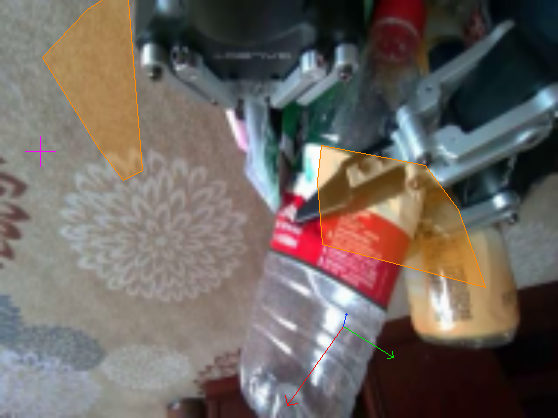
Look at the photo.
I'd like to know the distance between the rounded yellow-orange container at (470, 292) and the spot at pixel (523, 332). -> 125.1 cm
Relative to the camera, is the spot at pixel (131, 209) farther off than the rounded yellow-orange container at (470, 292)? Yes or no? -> yes
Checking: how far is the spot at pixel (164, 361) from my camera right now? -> 110.5 cm
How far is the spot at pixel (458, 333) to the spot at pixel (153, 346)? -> 106.8 cm
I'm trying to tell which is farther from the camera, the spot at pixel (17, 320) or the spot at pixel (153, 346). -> the spot at pixel (153, 346)
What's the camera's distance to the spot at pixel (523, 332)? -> 106.3 cm
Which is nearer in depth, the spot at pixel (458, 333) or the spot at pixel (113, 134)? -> the spot at pixel (458, 333)
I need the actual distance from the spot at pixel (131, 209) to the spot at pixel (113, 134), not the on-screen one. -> 15.7 cm
